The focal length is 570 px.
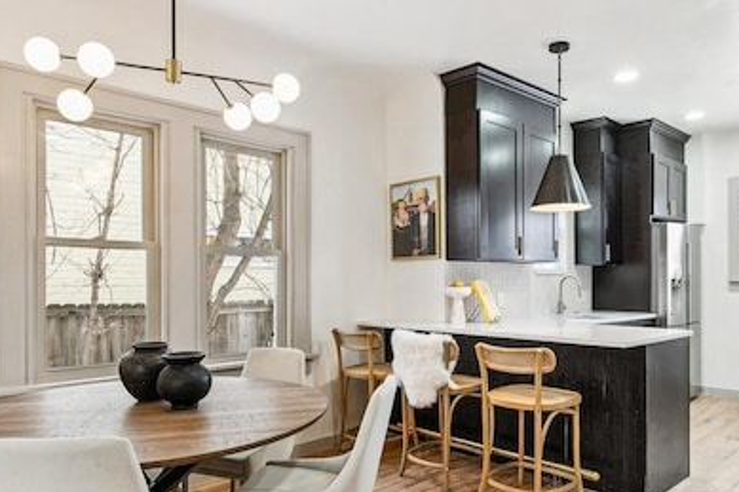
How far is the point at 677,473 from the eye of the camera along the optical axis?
324cm

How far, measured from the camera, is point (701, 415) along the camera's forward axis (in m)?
4.97

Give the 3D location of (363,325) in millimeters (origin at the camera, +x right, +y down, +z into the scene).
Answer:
(-36, 629, 4404)

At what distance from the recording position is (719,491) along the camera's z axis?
3.14m

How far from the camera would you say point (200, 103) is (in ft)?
12.2

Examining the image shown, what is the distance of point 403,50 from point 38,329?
275 centimetres

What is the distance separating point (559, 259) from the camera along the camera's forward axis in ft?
18.0

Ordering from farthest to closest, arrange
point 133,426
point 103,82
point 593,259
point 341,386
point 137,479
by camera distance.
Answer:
1. point 593,259
2. point 341,386
3. point 103,82
4. point 133,426
5. point 137,479

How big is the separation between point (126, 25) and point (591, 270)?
477 cm

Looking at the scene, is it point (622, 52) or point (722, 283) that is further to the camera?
point (722, 283)

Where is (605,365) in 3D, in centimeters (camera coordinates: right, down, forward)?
(137, 70, 319)

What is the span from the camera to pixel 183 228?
142 inches

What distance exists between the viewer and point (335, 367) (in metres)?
4.32

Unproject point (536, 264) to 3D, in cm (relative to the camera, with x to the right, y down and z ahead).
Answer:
(156, 18, 520)

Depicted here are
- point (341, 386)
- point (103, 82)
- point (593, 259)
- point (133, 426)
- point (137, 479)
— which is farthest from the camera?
point (593, 259)

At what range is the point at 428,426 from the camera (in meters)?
4.15

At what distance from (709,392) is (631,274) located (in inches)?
63.4

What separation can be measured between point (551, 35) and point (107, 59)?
2.58 m

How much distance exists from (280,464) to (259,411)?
36 cm

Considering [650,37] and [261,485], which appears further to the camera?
[650,37]

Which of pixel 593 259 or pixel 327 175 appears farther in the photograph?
pixel 593 259

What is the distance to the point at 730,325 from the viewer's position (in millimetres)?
5655

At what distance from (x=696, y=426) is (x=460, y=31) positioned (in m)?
3.75
